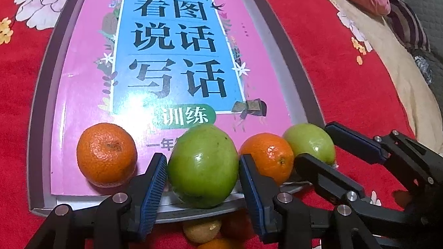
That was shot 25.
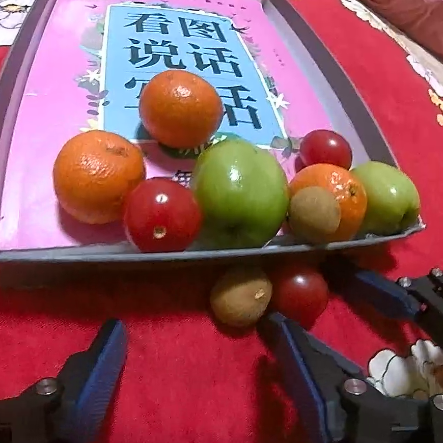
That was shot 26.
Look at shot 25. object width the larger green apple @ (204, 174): 4.1 centimetres
